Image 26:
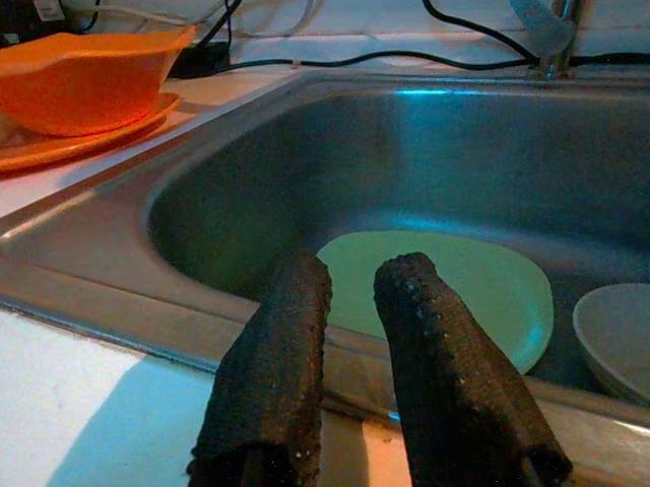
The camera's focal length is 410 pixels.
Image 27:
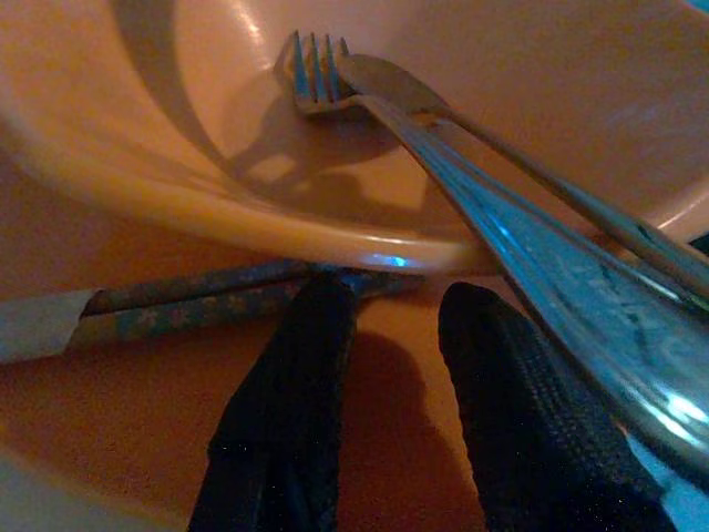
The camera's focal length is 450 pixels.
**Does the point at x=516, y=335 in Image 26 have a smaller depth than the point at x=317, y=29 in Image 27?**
No.

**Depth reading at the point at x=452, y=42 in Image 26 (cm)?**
46.5 cm.

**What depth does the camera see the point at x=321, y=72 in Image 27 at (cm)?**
15.3 cm.

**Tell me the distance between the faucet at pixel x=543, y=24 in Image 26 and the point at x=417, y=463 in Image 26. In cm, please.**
41.6 cm.

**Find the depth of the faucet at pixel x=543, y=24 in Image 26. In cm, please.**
36.6 cm.

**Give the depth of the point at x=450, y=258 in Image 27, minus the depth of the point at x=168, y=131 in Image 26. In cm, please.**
-25.6 cm.

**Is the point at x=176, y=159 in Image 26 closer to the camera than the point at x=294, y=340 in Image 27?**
No.

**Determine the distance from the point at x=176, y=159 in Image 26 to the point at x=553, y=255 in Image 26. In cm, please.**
37.5 cm.

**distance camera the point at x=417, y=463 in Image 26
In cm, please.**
7.0 cm.

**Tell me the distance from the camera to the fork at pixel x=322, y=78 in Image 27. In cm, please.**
15.2 cm.

